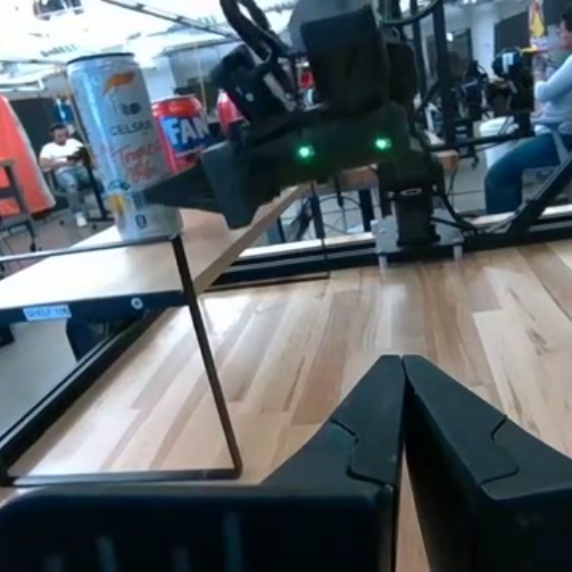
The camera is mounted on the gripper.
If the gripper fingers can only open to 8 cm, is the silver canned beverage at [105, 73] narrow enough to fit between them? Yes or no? yes
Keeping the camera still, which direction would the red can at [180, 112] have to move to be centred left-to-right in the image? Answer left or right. right
